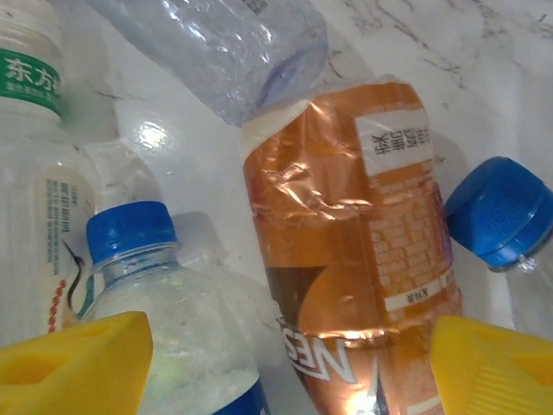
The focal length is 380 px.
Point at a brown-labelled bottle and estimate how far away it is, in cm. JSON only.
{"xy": [356, 271], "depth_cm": 9.1}
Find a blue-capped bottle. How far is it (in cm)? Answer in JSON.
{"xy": [169, 339], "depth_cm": 11.6}
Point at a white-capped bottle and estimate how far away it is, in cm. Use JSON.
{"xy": [20, 87], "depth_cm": 13.5}
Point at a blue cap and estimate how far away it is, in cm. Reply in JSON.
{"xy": [505, 211], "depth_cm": 10.6}
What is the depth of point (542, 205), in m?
0.11
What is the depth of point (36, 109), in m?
0.14
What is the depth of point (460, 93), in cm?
15.0
